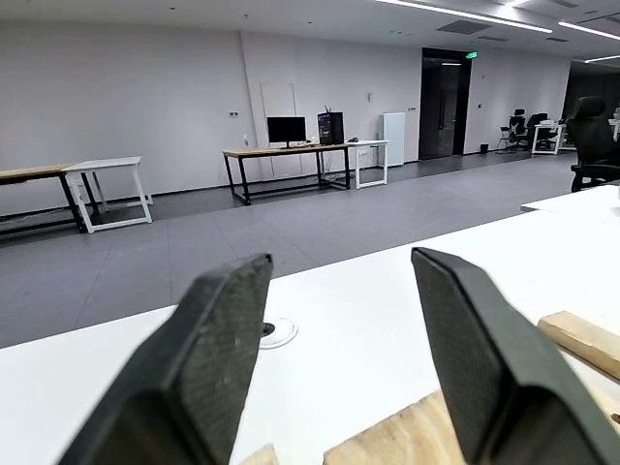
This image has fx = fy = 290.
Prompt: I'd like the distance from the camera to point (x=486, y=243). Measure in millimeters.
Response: I'd estimate 568 millimeters.

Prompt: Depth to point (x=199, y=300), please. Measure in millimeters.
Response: Close to 64 millimeters.

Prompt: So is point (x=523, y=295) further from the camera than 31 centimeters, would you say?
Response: Yep

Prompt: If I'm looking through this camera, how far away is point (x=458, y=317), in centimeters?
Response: Around 6.7 centimeters.

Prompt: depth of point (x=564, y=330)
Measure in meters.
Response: Roughly 0.300 meters from the viewpoint.

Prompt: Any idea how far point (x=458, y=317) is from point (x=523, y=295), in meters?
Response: Somewhere around 0.416 meters.

